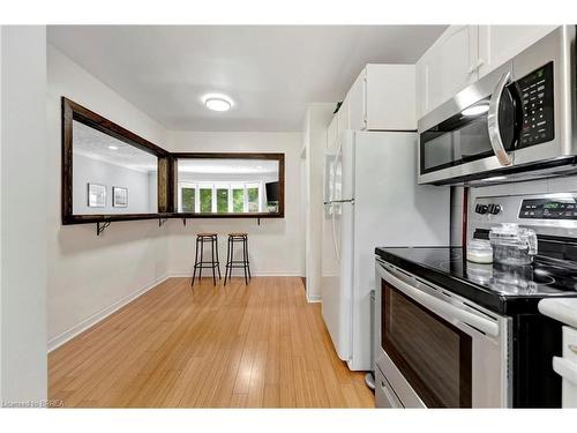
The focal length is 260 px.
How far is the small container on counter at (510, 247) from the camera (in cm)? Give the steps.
Edge pixels: (490, 243), (537, 243)
Physical size ≈ 19.6 cm
Apparent size = 537 - 490 = 47 px
Distance = focal length × physical size / apparent size = 260 × 19.6 / 47 = 108.4 cm
